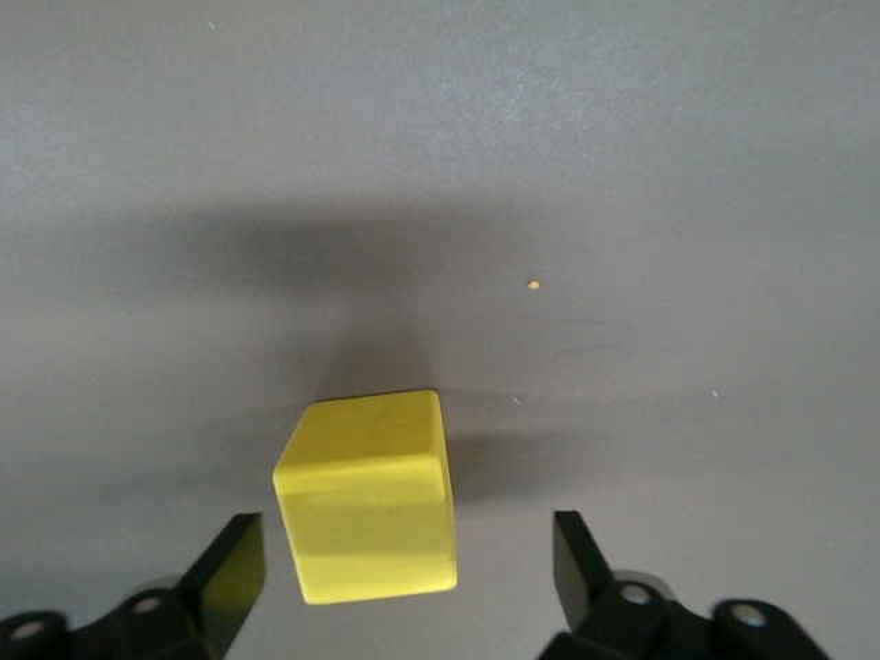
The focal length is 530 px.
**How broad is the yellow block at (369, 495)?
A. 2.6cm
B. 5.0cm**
B

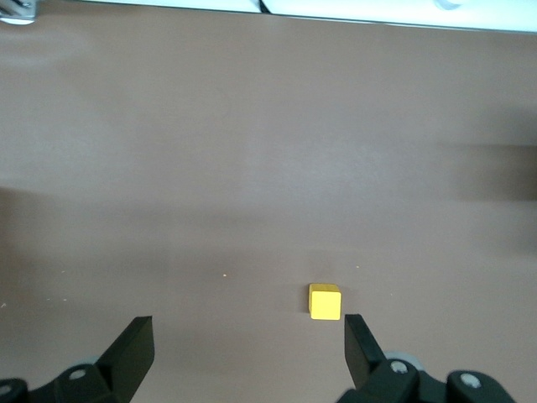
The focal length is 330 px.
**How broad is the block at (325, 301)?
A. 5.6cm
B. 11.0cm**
A

